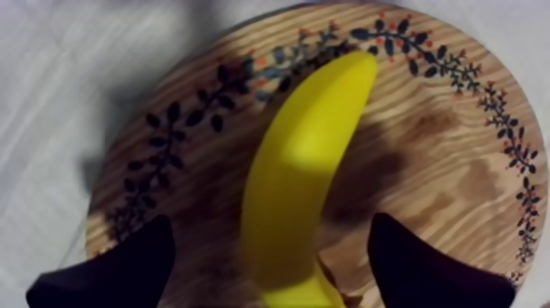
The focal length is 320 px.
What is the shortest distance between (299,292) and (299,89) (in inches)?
3.33

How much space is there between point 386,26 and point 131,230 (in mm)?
154

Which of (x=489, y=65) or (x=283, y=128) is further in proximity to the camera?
(x=489, y=65)

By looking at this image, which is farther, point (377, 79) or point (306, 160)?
point (377, 79)

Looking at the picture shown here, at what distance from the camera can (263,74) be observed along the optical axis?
5.08 inches

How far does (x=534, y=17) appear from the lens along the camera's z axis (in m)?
0.142

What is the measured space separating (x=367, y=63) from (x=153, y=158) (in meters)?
0.098

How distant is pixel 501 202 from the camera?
0.168 metres

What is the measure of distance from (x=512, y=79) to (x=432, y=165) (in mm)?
70

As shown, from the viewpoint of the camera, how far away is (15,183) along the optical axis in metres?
0.133

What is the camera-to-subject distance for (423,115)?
0.146 m

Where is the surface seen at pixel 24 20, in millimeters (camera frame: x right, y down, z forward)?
(-131, -69, 110)

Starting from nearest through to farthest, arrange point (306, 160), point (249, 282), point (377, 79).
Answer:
point (306, 160) < point (377, 79) < point (249, 282)

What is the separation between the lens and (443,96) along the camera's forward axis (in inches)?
5.61

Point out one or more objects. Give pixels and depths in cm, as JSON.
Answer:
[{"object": "banana", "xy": [311, 147], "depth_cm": 10.8}]

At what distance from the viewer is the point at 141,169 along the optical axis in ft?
0.436

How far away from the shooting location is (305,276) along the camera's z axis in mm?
127

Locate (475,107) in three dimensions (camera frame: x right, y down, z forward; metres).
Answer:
(0.102, -0.025, 0.146)
